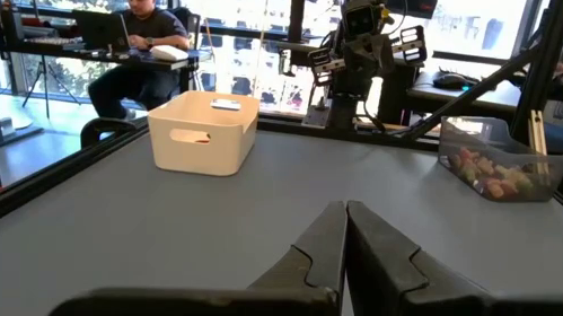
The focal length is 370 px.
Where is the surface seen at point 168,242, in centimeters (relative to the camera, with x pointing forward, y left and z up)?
(39.5, 11.7, -8.8)

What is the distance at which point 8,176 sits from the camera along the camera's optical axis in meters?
2.300

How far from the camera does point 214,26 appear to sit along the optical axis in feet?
9.877

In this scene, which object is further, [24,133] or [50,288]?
[24,133]

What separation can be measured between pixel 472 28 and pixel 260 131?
9.105 ft

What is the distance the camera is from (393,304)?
6.0 cm

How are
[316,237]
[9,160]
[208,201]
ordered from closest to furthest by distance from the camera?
[316,237] → [208,201] → [9,160]

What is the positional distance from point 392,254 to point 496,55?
11.155ft

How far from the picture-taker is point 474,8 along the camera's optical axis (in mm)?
2762

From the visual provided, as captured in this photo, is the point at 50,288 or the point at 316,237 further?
the point at 50,288

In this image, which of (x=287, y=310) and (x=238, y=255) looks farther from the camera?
(x=238, y=255)

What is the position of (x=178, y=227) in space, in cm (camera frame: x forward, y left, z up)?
(42.1, 11.4, -7.8)

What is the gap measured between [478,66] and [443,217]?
9.594 feet

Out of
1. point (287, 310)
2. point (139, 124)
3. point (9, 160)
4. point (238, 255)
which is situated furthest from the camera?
point (9, 160)

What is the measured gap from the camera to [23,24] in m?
2.219

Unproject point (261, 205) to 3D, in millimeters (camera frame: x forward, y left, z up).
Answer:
(478, 25, -62)

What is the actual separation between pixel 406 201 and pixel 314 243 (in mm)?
473

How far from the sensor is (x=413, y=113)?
1051 millimetres

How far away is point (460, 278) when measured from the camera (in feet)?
0.200

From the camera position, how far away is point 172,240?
0.398 meters

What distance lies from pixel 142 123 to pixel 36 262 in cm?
39.1

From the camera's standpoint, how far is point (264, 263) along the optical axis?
372 millimetres

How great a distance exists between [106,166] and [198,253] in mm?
257
